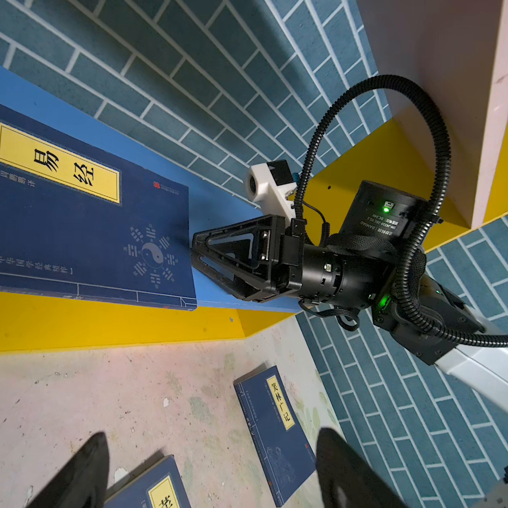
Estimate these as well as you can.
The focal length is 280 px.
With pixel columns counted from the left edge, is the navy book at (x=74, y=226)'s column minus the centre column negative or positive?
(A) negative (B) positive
(A) negative
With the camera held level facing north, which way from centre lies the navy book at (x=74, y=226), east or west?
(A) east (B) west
(B) west
